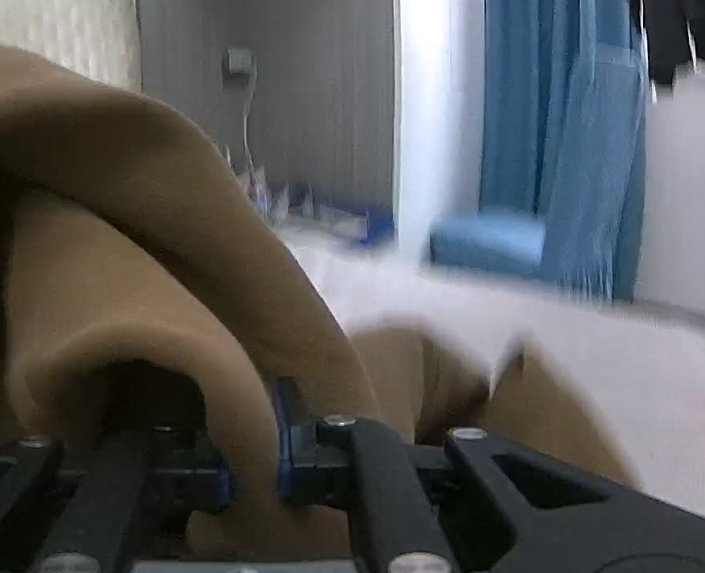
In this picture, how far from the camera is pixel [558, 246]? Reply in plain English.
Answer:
Looks like 1.59 meters.
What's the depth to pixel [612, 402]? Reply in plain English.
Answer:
That's 0.51 meters.
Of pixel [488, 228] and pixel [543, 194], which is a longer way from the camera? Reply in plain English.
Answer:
That's pixel [543, 194].
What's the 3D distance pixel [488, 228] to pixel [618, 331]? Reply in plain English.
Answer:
I'd say 1.23 meters.
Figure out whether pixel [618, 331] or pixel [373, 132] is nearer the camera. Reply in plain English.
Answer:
Pixel [618, 331] is the nearer one.
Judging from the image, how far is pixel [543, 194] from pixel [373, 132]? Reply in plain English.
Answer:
Around 0.93 meters, point to point.
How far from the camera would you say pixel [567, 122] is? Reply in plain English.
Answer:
Somewhere near 1.51 meters.
